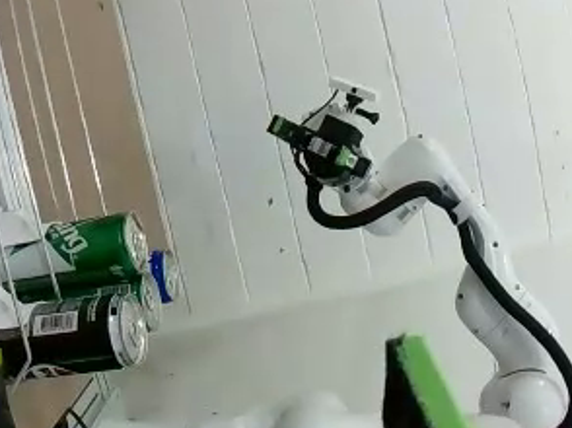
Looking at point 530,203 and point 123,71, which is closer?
point 123,71

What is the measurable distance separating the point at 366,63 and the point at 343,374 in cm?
95.8

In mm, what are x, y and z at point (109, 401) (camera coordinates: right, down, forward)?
(-293, 324, 1151)

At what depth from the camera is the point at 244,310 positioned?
85.22 inches

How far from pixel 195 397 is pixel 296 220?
2.210 ft

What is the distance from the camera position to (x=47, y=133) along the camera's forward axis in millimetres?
749

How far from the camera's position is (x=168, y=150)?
6.840ft

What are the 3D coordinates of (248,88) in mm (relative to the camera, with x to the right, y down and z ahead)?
(-109, -366, 2044)

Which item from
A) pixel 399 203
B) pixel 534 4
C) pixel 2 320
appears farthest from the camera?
pixel 534 4

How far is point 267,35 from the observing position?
2.016m

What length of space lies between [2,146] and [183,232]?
1507 millimetres

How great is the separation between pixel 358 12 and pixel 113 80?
45.22 inches

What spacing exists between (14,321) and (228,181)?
1.621 metres

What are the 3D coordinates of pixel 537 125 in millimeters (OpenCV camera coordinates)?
(764, -253, 2036)

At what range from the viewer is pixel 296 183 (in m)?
2.087

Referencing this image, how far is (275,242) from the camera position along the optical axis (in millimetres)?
2122

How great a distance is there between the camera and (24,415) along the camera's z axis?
1.942ft

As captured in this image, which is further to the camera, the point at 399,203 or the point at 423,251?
the point at 423,251

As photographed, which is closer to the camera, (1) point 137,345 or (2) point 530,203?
(1) point 137,345

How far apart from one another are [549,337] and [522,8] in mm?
1331

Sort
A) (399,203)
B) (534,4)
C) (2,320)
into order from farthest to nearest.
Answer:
1. (534,4)
2. (399,203)
3. (2,320)

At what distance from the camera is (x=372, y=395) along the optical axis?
7.211ft

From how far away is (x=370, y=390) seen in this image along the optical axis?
86.42 inches
